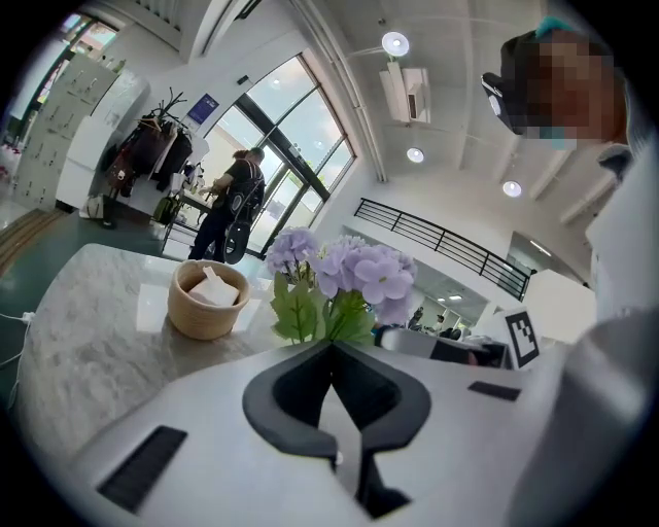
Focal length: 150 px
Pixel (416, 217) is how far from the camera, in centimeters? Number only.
492.5
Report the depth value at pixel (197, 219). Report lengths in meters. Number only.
1.808
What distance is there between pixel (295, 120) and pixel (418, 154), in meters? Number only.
3.716
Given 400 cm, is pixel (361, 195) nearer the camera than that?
no
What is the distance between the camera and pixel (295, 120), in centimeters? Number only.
300.0
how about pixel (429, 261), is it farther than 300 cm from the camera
yes
